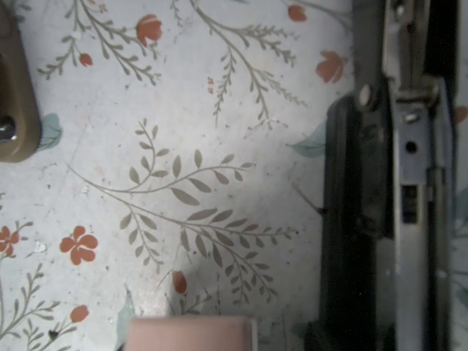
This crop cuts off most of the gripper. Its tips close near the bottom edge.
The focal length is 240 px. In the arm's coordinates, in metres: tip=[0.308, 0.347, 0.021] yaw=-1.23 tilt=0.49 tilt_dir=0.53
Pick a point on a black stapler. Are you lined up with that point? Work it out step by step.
Black stapler: at (417, 211)
Where the gripper would land: (231, 321)
Gap right in the picture ≈ 0.057 m
Gap up in the picture ≈ 0.045 m
Picture right, in the arm's axes = (cos(yaw), sin(yaw)) = (cos(-1.23), sin(-1.23)) = (0.334, -0.942)
Picture up, in the arm's axes = (-sin(yaw), cos(yaw)) = (0.942, 0.334)
Move = gap right · picture right + gap up · picture up = 0.057 · (0.334, -0.942) + 0.045 · (0.942, 0.334) = (0.061, -0.039) m
New position = tip + move = (0.308, 0.347) + (0.061, -0.039) = (0.369, 0.308) m
Distance to move = √(0.061² + (-0.039)²) = 0.072 m
Lined up (within 0.02 m)? 0.072 ≥ 0.02, so no
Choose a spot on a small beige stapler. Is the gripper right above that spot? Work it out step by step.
Small beige stapler: at (1, 81)
Where the gripper would land: (231, 321)
Gap right in the picture ≈ -0.093 m
Gap up in the picture ≈ 0.094 m
Picture right, in the arm's axes = (cos(yaw), sin(yaw)) = (cos(-1.23), sin(-1.23)) = (0.334, -0.942)
Picture up, in the arm's axes = (-sin(yaw), cos(yaw)) = (0.942, 0.334)
Move = gap right · picture right + gap up · picture up = -0.093 · (0.334, -0.942) + 0.094 · (0.942, 0.334) = (0.057, 0.119) m
New position = tip + move = (0.308, 0.347) + (0.057, 0.119) = (0.365, 0.466) m
Distance to move = √(0.057² + 0.119²) = 0.132 m
Lined up (within 0.02 m)? 0.132 ≥ 0.02, so no
